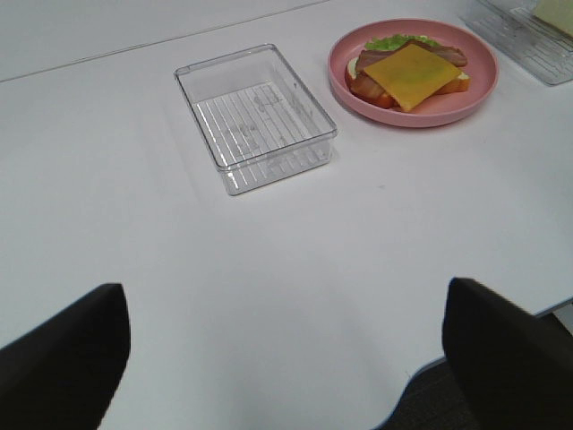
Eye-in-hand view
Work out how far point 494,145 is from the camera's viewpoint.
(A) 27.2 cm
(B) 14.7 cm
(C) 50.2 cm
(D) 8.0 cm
(C)
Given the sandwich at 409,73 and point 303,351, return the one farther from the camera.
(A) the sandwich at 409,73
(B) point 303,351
(A)
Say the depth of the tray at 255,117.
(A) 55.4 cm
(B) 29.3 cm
(A)
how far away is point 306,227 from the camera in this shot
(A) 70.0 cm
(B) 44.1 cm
(B)
